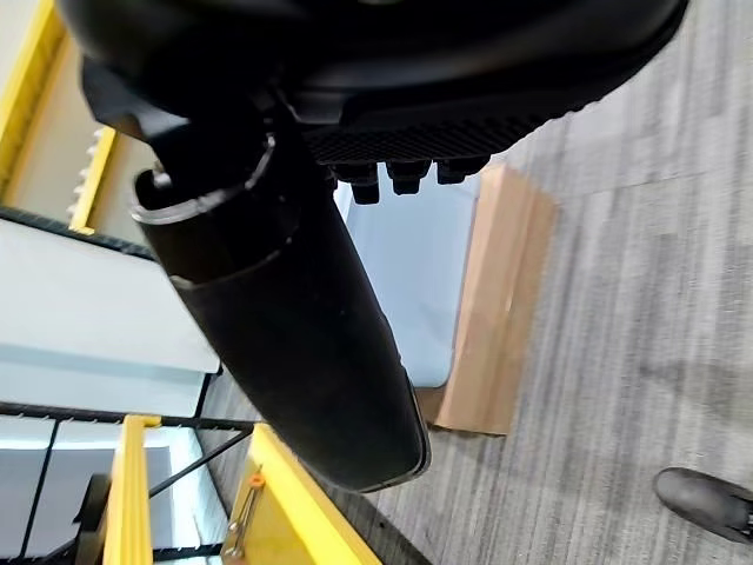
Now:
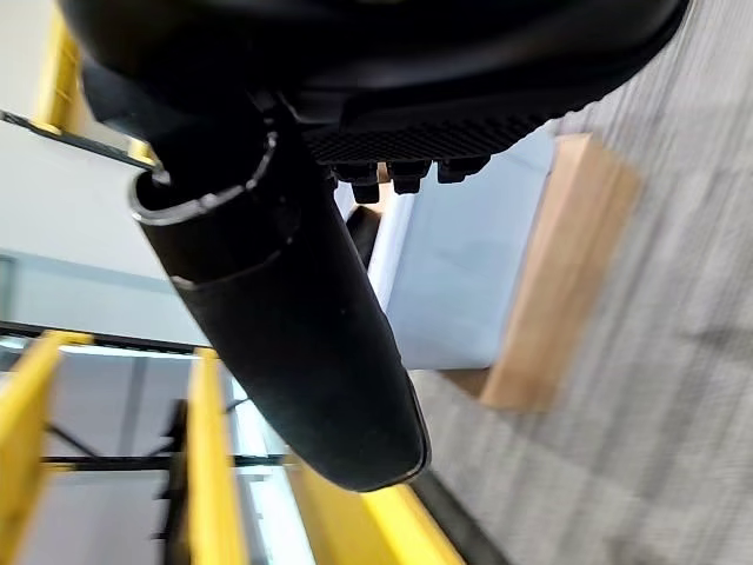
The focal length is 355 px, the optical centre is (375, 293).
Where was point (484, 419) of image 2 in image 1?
[446, 456]
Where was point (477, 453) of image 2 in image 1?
[443, 497]
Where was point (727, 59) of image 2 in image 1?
[610, 101]
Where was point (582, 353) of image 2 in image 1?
[531, 368]
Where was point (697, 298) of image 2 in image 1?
[621, 298]
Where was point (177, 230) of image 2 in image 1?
on the gripper
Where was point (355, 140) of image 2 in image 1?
on the gripper
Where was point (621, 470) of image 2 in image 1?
[586, 481]
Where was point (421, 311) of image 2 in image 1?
hidden
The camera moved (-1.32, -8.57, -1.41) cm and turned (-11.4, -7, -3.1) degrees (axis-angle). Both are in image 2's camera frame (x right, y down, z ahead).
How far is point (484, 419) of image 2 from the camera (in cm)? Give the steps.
In image 1: (446, 456)
Lens distortion: small
Without the rotation = (446, 456) rotated by (11.4, 7, 3.1) degrees = (479, 385)
Parallax in y = 385 - 419 = -34 px
Pixels from centre = 385 - 293 = 92 px
Depth = (focal length * move down - pixels from centre * move ahead) / parallax = (355 * (-8.57) - 92 * (-1.41)) / (-34) = (-3042.35 - (-129.72)) / (-34) = -2912.63 / (-34) = 85.7 cm
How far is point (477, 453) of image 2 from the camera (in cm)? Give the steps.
In image 1: (443, 497)
Lens distortion: small
Without the rotation = (443, 497) rotated by (11.4, 7, 3.1) degrees = (472, 420)
Parallax in y = 420 - 453 = -33 px
Pixels from centre = 420 - 293 = 127 px
Depth = (focal length * move down - pixels from centre * move ahead) / parallax = (355 * (-8.57) - 127 * (-1.41)) / (-33) = (-3042.35 - (-179.07)) / (-33) = -2863.28 / (-33) = 86.8 cm
